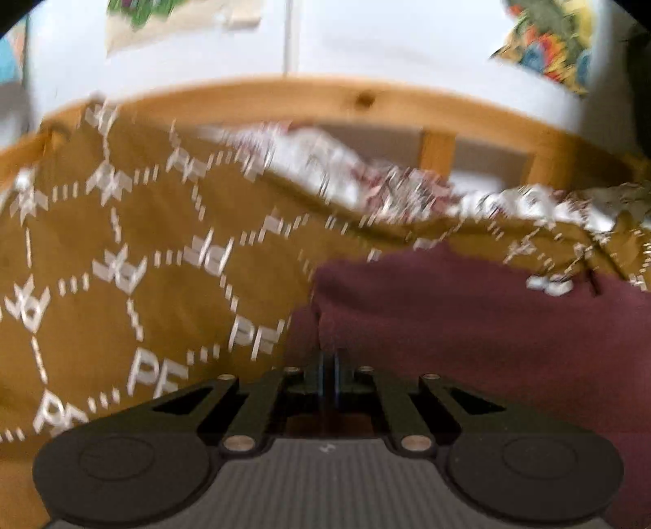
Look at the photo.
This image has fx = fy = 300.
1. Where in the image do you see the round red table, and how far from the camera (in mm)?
I don't see the round red table anywhere in the frame.
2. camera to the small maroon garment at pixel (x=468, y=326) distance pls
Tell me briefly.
Looking through the camera, the small maroon garment at pixel (x=468, y=326) is about 191 millimetres away.
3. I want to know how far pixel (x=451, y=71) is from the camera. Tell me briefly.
Pixel (x=451, y=71) lies at roughly 342 millimetres from the camera.
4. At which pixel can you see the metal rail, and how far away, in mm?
I can't spot any metal rail.
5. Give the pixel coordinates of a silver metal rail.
I'd need a view that shows the silver metal rail, and this one doesn't.
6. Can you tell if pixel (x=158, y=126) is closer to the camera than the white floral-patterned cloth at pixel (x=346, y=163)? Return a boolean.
true
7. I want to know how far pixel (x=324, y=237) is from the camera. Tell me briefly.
From the viewpoint of this photo, pixel (x=324, y=237) is 264 millimetres away.
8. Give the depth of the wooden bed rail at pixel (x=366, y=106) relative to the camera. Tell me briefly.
The distance from the camera to the wooden bed rail at pixel (x=366, y=106) is 324 millimetres.
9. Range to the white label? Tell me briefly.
The depth of the white label is 232 millimetres.
